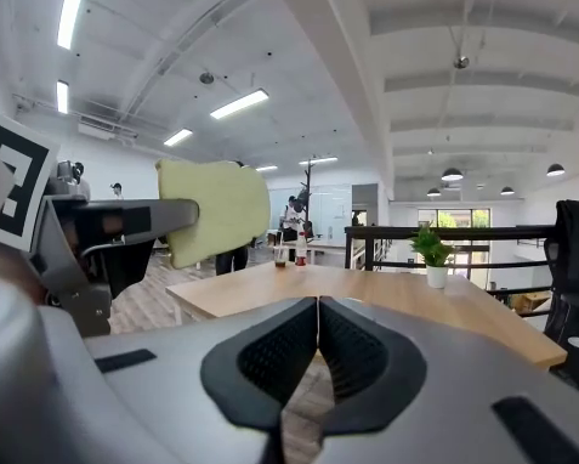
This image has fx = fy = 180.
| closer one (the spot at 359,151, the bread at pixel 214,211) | bread at pixel 214,211 |
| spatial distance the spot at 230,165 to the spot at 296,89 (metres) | 4.02 |
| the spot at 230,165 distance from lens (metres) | 0.21 |
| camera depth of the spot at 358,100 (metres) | 1.32 |
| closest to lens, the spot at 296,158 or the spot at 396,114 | spot at 396,114 |
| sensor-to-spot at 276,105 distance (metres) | 3.67 |
